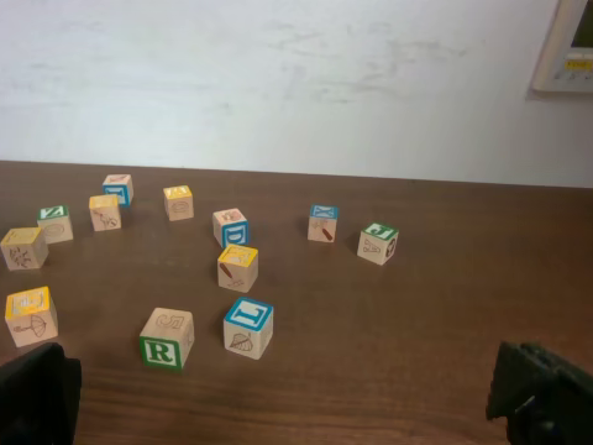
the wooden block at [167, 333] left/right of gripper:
Left.
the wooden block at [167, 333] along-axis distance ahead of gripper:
15.6 cm.
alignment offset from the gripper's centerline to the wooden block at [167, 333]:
7.1 cm to the left, then 12.2 cm down.
